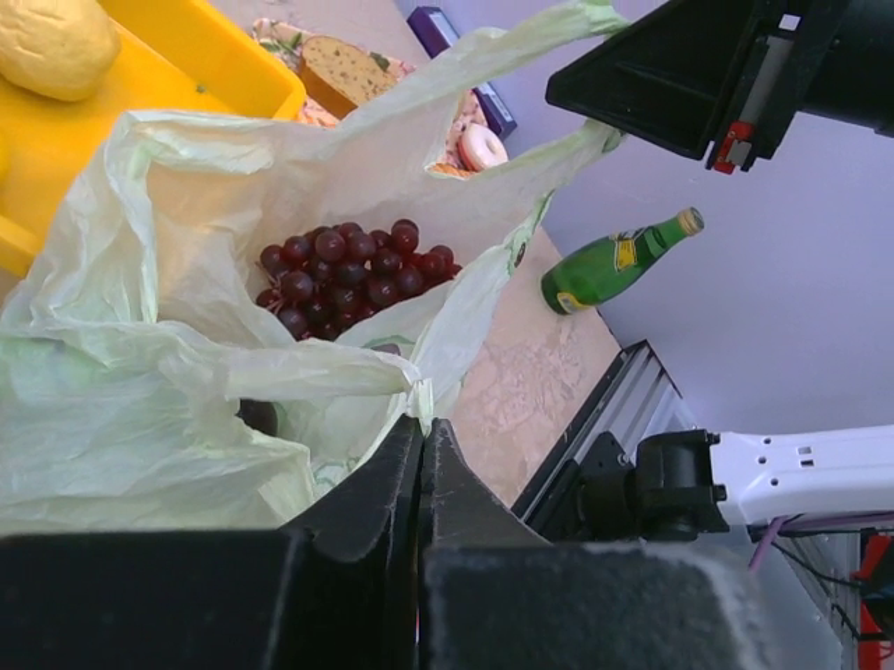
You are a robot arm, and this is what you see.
Let me know the length of the green bottle. Round it.
around 19 cm
Can you estimate how wide the green bottle actually is? Round it.
Somewhere near 5 cm.
Is it the green bottle or the yellow tray that's closer to the camera?
The yellow tray, by the look of it.
